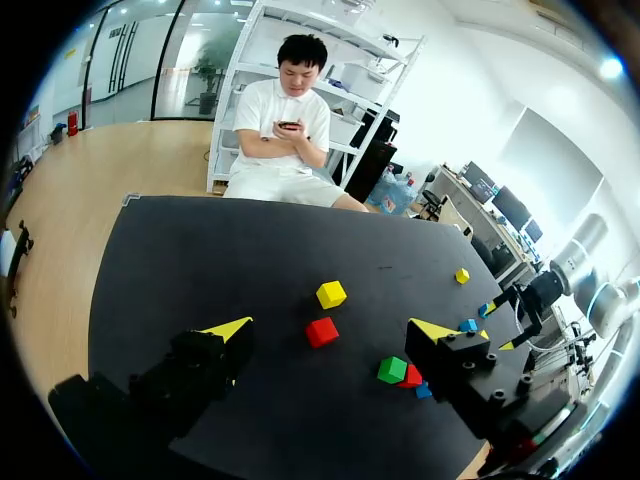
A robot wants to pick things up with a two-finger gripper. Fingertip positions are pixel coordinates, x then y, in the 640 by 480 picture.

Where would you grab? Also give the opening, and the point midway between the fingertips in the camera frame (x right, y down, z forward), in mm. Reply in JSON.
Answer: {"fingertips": [[316, 281], [338, 317]], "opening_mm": 69, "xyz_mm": [-4, 85, 320]}

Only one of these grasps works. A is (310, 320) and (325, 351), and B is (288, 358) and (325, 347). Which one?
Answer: A

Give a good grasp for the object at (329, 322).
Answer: [[309, 320], [328, 349]]

